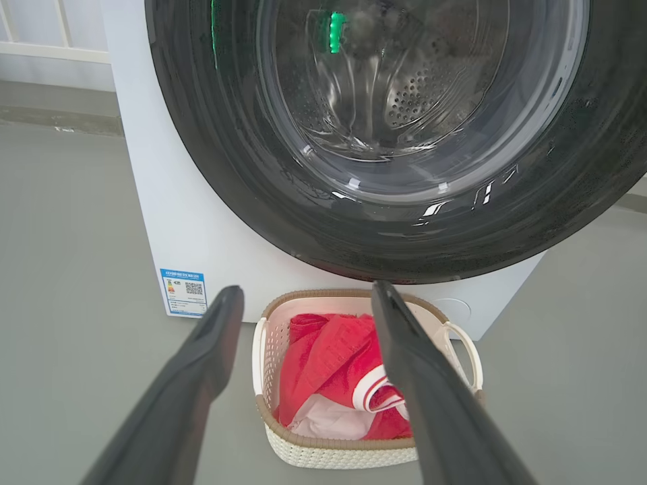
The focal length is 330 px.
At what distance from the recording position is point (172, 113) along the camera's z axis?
1.017ft

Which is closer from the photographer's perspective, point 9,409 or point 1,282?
point 9,409

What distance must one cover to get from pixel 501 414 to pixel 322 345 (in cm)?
32.7

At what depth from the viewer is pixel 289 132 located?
369 mm

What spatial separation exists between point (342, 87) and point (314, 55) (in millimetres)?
44

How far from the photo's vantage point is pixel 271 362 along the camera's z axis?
41.4 cm

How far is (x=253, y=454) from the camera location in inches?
16.28

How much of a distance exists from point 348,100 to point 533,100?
18.7 centimetres

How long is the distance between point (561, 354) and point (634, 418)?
137mm

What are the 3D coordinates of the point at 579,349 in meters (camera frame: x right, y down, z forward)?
(0.495, 0.208, 0.638)

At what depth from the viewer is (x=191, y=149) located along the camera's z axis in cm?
33.4

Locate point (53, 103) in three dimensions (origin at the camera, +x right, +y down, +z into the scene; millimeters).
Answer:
(-749, -386, 866)

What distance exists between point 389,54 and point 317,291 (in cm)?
31.8

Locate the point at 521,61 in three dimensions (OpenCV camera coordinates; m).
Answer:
(0.197, -0.179, 0.320)

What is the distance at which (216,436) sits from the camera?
420 millimetres

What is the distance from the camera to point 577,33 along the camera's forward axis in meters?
0.281

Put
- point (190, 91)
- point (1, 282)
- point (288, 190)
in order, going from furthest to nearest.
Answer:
1. point (1, 282)
2. point (288, 190)
3. point (190, 91)

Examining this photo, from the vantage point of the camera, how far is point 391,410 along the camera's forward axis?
40.5 centimetres

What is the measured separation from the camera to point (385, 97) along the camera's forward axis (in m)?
0.361

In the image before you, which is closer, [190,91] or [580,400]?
[190,91]

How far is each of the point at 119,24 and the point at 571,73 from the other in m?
0.416

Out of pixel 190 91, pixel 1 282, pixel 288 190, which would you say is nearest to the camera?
pixel 190 91

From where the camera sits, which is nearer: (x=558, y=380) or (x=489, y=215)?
(x=489, y=215)
